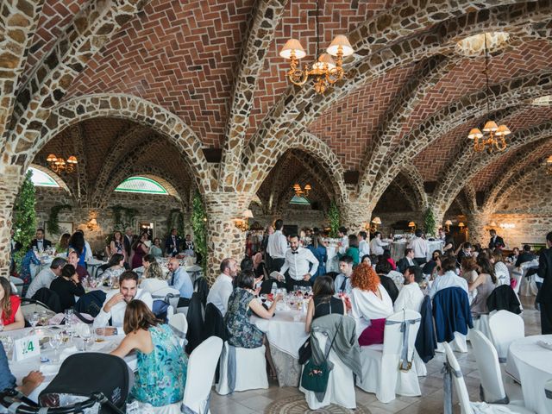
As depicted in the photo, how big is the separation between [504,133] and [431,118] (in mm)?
3251

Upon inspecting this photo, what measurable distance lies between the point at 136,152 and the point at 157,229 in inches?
159

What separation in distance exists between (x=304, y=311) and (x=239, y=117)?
496 centimetres

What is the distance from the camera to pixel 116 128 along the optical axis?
1433 centimetres

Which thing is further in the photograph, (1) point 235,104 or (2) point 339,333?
(1) point 235,104

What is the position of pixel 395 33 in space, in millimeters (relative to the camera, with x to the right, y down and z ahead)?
(1922, -2796, 7352)

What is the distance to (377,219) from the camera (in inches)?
687

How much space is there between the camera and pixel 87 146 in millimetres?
14969

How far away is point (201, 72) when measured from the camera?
8492 mm

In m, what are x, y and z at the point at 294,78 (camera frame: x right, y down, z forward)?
(0.23, -1.62, 5.73)

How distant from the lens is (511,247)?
21188 millimetres

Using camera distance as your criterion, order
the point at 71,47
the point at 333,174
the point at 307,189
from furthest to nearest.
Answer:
the point at 307,189, the point at 333,174, the point at 71,47

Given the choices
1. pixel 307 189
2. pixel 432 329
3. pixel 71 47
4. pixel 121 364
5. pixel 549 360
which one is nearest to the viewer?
pixel 121 364

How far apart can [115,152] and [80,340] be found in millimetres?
12176

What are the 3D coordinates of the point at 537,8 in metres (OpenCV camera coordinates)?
(4.00, -3.04, 6.99)

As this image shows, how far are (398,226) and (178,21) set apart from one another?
1877 centimetres

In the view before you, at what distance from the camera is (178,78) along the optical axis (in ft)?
28.3

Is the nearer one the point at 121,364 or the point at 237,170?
the point at 121,364

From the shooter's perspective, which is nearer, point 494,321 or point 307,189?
point 494,321

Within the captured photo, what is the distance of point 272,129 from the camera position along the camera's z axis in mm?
9664

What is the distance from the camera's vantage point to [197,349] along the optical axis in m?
3.08

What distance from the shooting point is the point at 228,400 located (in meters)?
4.59

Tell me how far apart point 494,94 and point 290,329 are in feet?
30.3
